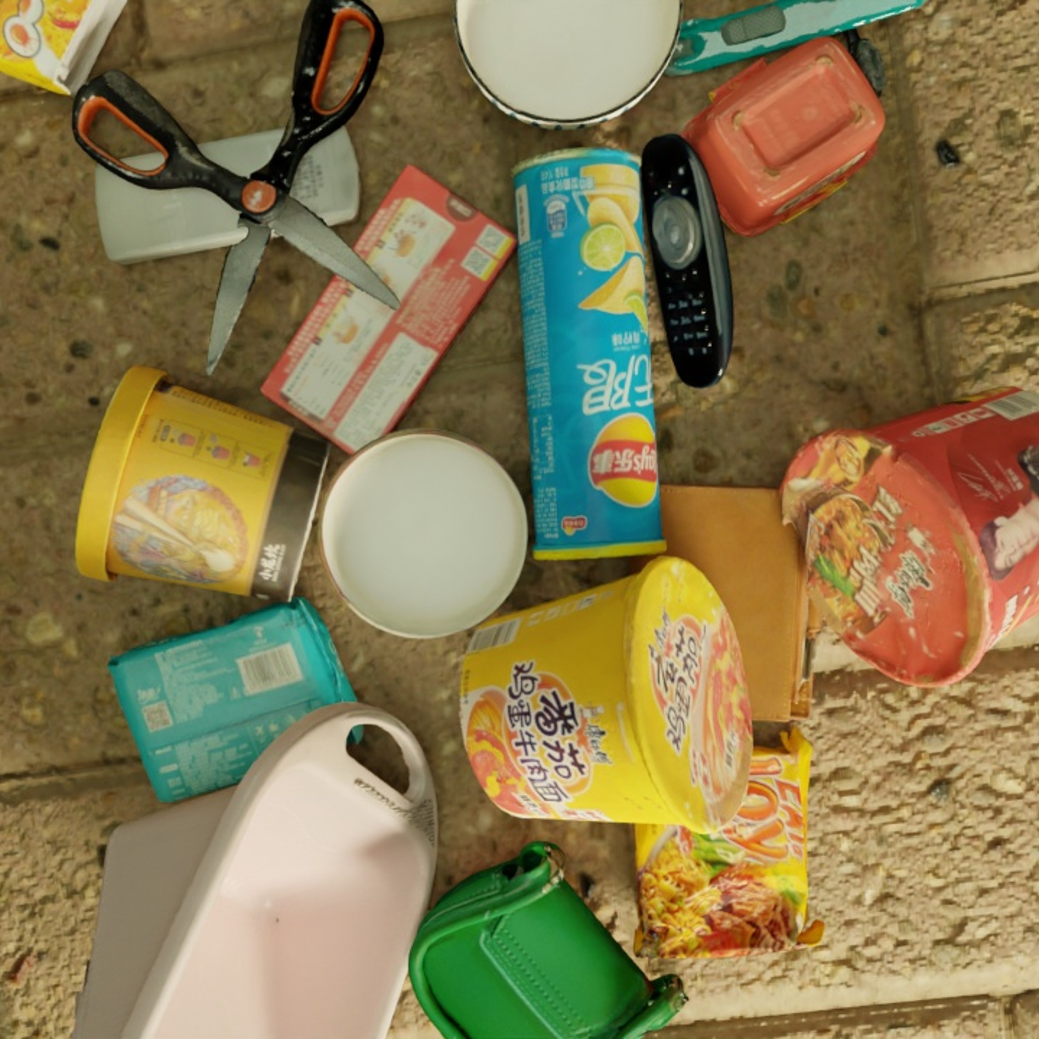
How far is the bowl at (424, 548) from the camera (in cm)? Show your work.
Endpoints: (319, 530), (529, 530)
Actual size ≈ 11.6 cm
Size in the image = 529 - 319 = 210 px
Focal length ≈ 1320 px
Depth = focal length * actual size / size in the image = 1320 * 11.6 / 210 = 72.9 cm
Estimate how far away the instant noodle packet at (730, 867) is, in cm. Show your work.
Endpoints: (787, 728), (787, 950)
Actual size ≈ 12.5 cm
Size in the image = 950 - 728 = 222 px
Depth = focal length * actual size / size in the image = 1320 * 12.5 / 222 = 74.3 cm
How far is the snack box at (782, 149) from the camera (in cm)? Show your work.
Endpoints: (710, 182), (875, 86)
Actual size ≈ 9.9 cm
Size in the image = sqrt((875 - 710)^2 + (182 - 86)^2) = 191 px
Depth = focal length * actual size / size in the image = 1320 * 9.9 / 191 = 68.4 cm
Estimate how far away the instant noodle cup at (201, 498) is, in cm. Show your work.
Endpoints: (89, 464), (312, 523)
Actual size ≈ 12.6 cm
Size in the image = sqrt((312 - 89)^2 + (523 - 464)^2) = 231 px
Depth = focal length * actual size / size in the image = 1320 * 12.6 / 231 = 72.0 cm
